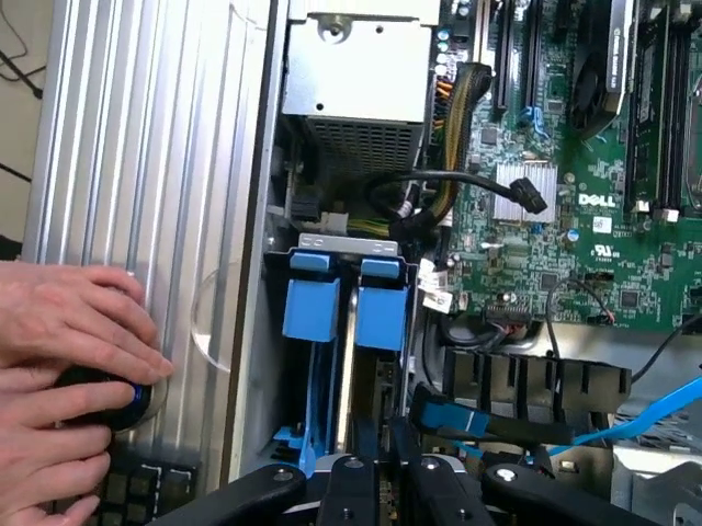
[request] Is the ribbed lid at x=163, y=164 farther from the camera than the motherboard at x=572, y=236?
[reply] yep
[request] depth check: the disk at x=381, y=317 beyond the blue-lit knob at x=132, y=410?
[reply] nope
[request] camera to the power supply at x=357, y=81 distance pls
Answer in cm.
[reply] around 19.0 centimeters
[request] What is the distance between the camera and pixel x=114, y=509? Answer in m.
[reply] around 0.325 meters
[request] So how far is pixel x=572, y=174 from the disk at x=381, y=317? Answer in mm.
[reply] around 224 millimeters
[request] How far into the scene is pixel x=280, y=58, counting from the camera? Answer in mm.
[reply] around 190 millimeters
